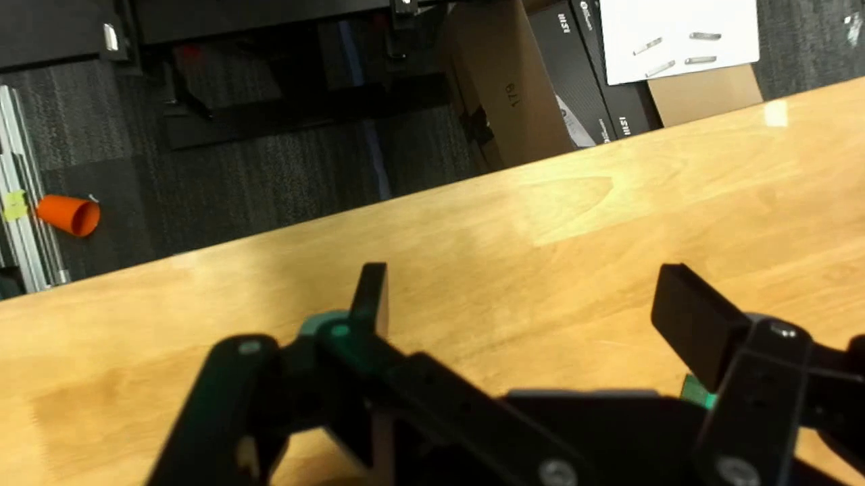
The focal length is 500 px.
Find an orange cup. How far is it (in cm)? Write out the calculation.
Location: (70, 213)
Edge pixels: (61, 229), (75, 198)
Span in the image = sqrt((75 - 61)**2 + (229 - 198)**2) = 34 px
True span ~ 7.0 cm
Depth = focal length * true span / span in the image = 500 * 7.0 / 34 = 102.9 cm
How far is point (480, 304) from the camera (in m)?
0.426
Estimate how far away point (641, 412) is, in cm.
9.2
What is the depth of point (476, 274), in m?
0.426
